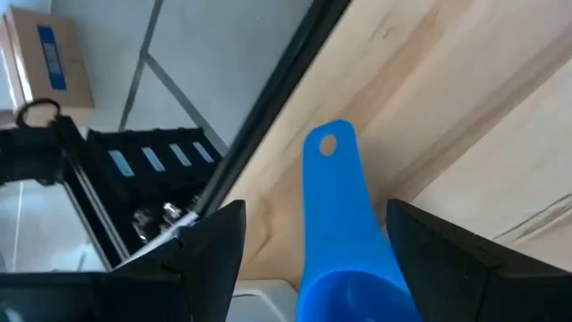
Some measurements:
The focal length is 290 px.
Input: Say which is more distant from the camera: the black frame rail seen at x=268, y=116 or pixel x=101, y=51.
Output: Pixel x=101, y=51
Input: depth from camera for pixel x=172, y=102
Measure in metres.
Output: Approximately 1.702 m
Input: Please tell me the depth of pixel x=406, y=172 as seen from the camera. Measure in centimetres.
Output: Approximately 15.2 cm
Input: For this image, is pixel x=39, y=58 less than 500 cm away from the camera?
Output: Yes
